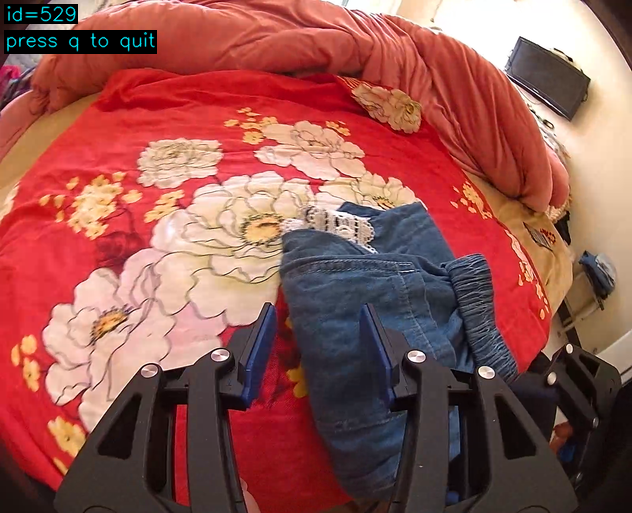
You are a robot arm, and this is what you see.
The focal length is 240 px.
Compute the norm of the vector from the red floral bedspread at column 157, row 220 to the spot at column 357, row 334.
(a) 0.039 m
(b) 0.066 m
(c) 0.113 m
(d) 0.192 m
d
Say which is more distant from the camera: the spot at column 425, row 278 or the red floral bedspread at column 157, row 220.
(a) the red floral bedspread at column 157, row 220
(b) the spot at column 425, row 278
a
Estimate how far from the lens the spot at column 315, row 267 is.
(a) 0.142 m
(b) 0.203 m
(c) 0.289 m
a
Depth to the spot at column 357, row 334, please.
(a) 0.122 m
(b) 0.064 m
a
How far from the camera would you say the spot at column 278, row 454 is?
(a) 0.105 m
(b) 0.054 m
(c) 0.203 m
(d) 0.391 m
a
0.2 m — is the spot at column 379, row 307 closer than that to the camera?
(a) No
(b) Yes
b
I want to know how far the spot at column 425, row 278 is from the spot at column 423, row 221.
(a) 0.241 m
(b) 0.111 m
b
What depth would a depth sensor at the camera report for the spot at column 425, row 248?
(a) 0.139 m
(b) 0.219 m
b
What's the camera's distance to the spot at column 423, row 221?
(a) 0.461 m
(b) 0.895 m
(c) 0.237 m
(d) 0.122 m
c
